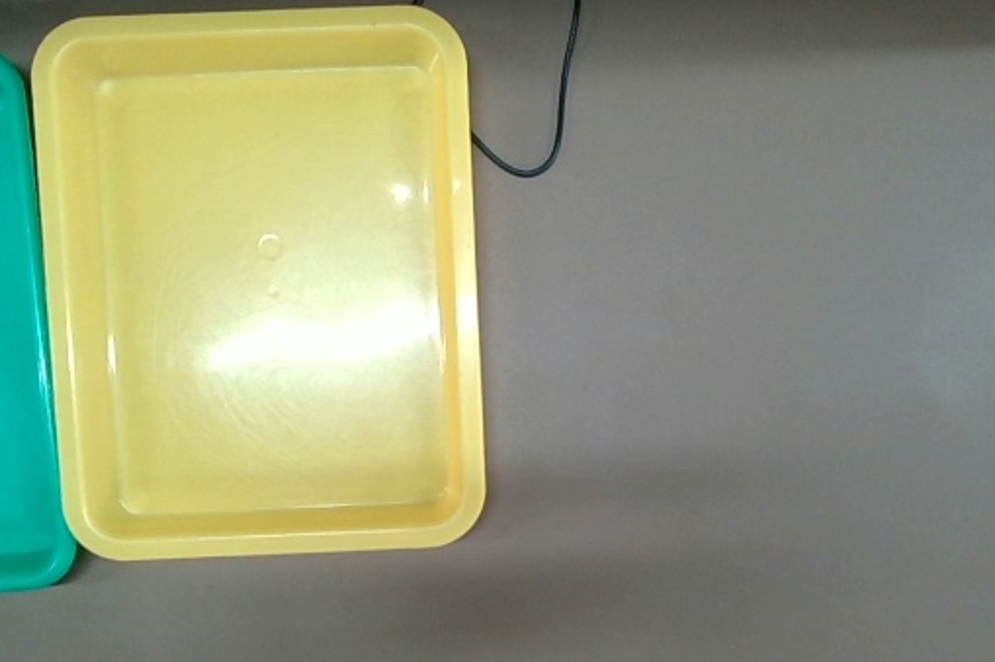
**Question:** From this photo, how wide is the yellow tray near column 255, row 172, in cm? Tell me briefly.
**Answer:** roughly 26.2 centimeters

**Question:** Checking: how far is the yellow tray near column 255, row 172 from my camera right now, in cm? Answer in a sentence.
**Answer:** That's 48.7 centimeters.

